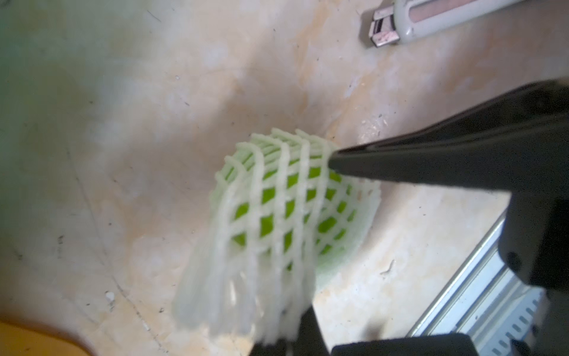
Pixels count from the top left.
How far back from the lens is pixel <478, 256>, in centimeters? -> 19.4 cm.
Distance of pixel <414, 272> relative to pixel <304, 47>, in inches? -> 8.0 in.
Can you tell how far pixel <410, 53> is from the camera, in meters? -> 0.145 m.
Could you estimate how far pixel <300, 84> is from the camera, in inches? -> 5.4 in.
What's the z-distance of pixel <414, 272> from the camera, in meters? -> 0.186 m.
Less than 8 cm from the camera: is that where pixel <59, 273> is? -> No.
